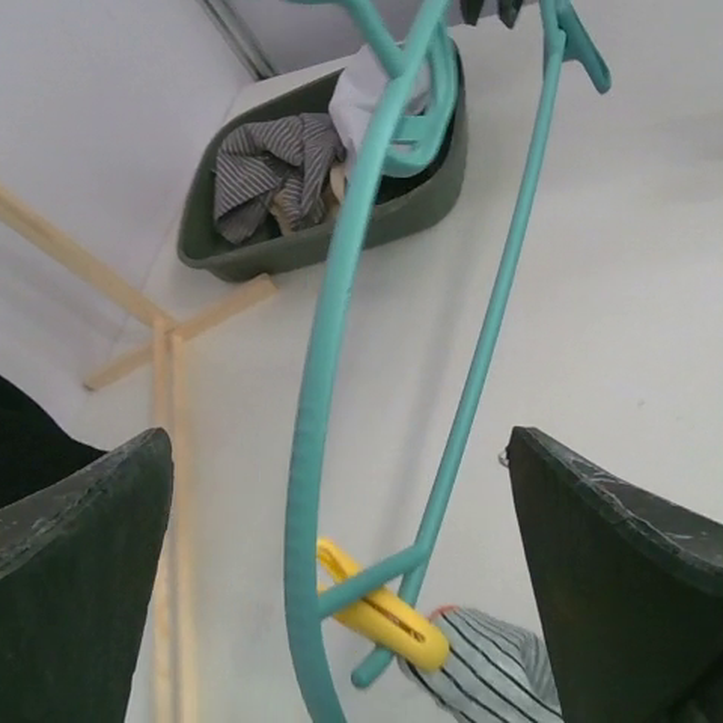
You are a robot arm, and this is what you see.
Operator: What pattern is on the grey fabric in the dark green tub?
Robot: Light and dark stripes
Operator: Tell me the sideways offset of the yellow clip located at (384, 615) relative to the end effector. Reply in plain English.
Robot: 1.2 cm right, approximately.
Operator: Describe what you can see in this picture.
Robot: Between two dark gripper fingers is a teal plastic frame with a yellow clip and a striped cloth near its lower end, above a white surface with a wooden stand and a dark green tub of fabric items.
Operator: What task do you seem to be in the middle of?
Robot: Hanging or unhanging laundry
